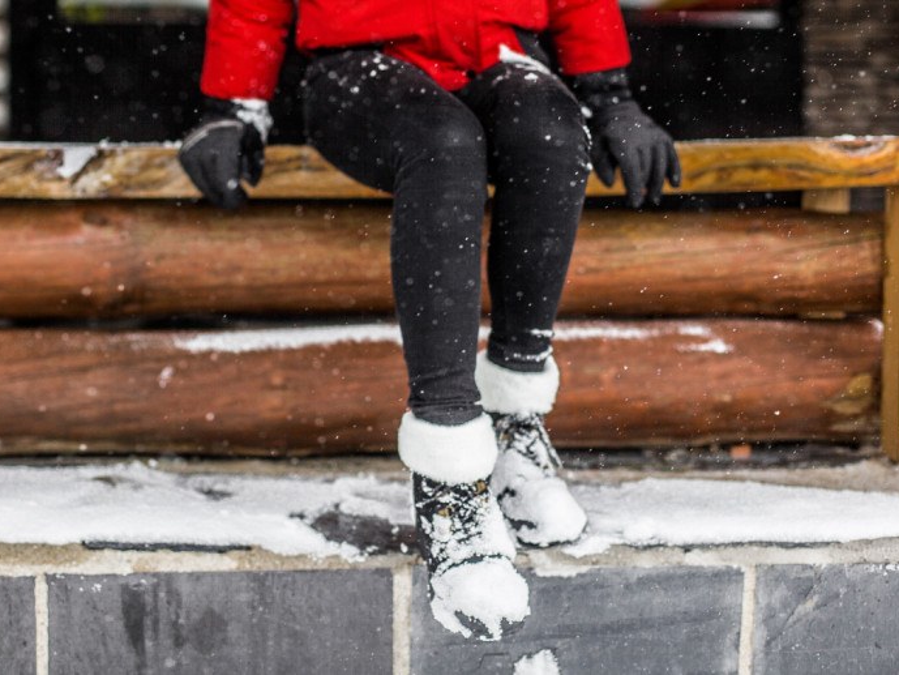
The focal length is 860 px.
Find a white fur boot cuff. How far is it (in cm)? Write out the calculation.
Location: (448, 449)
Opposite edges: (397, 443), (496, 455)
Span in the image = √((496 − 397)² + (455 − 443)²) = 100 px
Actual span ≈ 13.8 cm
Depth = focal length × actual span / span in the image = 860 × 13.8 / 100 = 118.7 cm
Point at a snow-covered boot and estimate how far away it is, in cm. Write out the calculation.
Location: (462, 528)
Opposite edges: (436, 426), (491, 637)
Span in the image = √((491 − 436)² + (637 − 426)²) = 218 px
Actual span ≈ 30.4 cm
Depth = focal length × actual span / span in the image = 860 × 30.4 / 218 = 119.9 cm
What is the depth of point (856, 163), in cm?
165.8
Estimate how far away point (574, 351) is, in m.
1.80
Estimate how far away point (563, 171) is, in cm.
124.2
